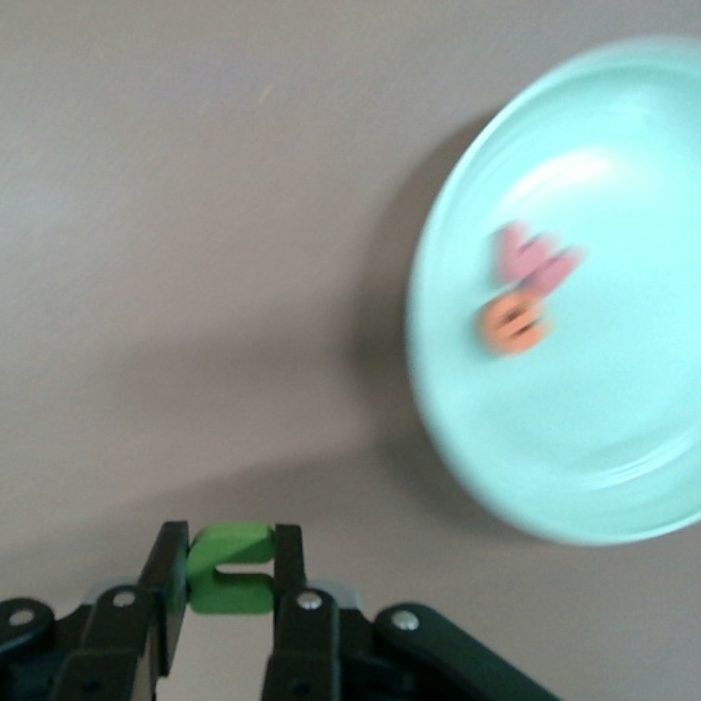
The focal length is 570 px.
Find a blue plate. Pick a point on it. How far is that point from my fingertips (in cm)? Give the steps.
Where the fingertips would meet: at (233, 558), depth ≈ 16.4 cm
Blue plate: at (593, 437), depth ≈ 25.5 cm
Ahead = object depth − fingertip depth = 25.5 − 16.4 = 9.1 cm
Right of the fingertips ≈ 15.7 cm
Down from the fingertips ≈ -2.1 cm
Distance = √(ahead² + right² + down²) = √(9.1² + 15.7² + (-2.1)²) = 18.3 cm
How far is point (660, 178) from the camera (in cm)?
24.3
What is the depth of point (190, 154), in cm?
21.8
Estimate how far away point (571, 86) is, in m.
0.219
